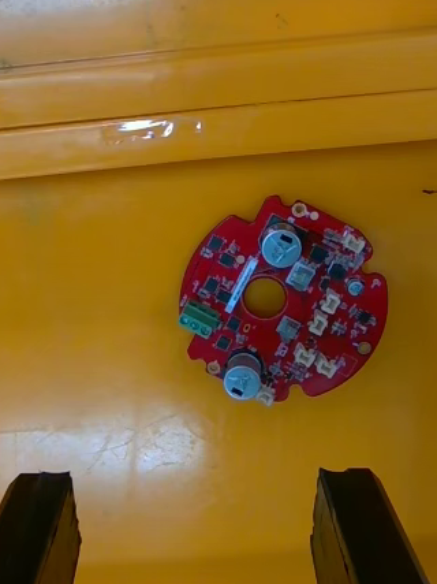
Prompt: Checking: how far is the point at x=11, y=103 from my camera right now?
Response: The point at x=11, y=103 lies at roughly 15.4 cm from the camera.

Prompt: What's nearer the camera in this picture, the point at x=241, y=131 or the point at x=142, y=283?
Response: Of the point at x=142, y=283 and the point at x=241, y=131, the one nearer the lens is the point at x=241, y=131.

Prompt: How far would I have to move to get from the point at x=213, y=334 to the point at x=142, y=283 in a straight line?
Response: The straight-line distance between the point at x=213, y=334 and the point at x=142, y=283 is 4.0 cm.

Prompt: Depth of the point at x=159, y=244 from the viewer?
Response: The depth of the point at x=159, y=244 is 24.0 cm.

Prompt: The point at x=109, y=469 farther than the point at x=298, y=198 by?
Response: The difference in camera distance, the point at x=109, y=469 minus the point at x=298, y=198, is 5.4 cm.

